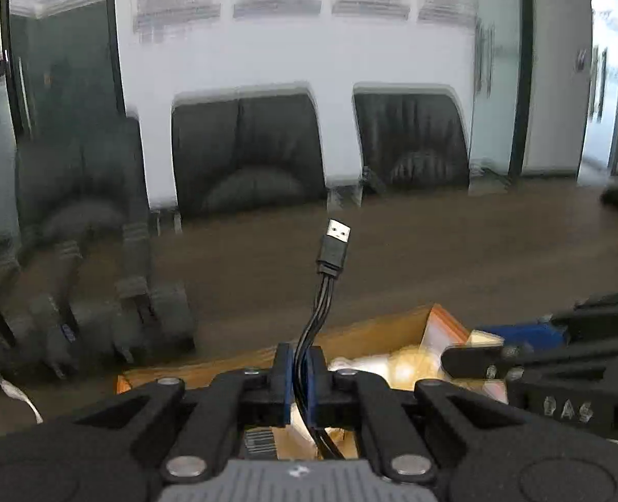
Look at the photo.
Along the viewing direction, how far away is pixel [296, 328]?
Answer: approx. 48.2cm
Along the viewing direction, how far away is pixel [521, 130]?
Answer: approx. 296.1cm
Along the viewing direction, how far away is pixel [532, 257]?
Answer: approx. 60.8cm
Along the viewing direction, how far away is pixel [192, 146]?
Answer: approx. 111.4cm
